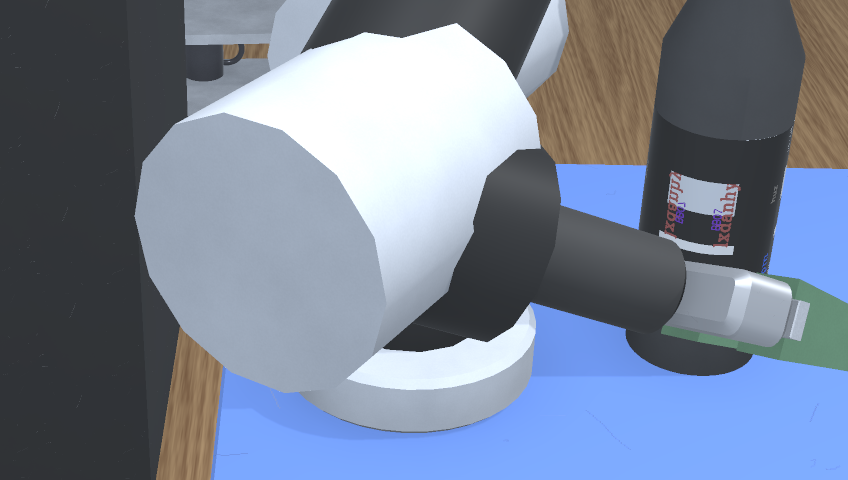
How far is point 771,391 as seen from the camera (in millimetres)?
900

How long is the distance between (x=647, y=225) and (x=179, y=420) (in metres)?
1.116

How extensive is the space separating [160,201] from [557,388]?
0.374 m

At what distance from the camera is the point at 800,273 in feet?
3.337

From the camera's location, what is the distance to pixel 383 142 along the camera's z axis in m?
0.549

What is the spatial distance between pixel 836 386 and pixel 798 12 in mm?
2380

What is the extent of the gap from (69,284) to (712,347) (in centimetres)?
88.6

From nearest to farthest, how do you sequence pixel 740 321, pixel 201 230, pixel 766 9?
pixel 201 230 < pixel 740 321 < pixel 766 9

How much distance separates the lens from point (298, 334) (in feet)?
1.858

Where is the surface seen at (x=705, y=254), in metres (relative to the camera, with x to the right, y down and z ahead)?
(0.154, 0.008, 0.871)

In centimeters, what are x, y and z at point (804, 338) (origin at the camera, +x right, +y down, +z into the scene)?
(15.7, 4.1, 65.5)

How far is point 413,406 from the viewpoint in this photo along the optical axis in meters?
0.838

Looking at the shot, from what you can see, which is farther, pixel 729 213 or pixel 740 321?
pixel 729 213

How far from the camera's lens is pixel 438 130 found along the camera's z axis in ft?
1.877

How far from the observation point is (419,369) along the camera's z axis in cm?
84.2

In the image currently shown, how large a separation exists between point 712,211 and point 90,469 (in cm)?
105.1

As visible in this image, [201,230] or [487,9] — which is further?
[487,9]

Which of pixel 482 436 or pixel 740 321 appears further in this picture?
pixel 482 436

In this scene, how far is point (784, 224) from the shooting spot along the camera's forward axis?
1073mm

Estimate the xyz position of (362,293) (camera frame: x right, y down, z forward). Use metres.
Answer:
(-0.021, 0.018, 0.542)

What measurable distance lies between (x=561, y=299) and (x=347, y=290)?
122mm

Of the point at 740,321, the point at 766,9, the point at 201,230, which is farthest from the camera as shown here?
the point at 766,9

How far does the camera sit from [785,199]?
1105mm
